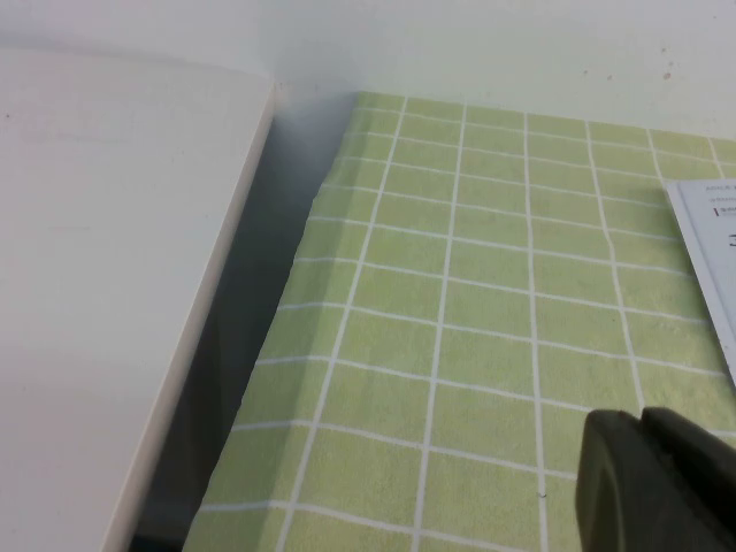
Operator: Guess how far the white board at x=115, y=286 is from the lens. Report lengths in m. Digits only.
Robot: 0.366
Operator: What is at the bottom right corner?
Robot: a dark gripper
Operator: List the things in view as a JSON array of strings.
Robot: ["green surface with a white grid", "white panel", "white printed item", "dark gripper", "pale wall"]
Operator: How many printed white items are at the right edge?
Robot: There is one printed white item at the right edge.
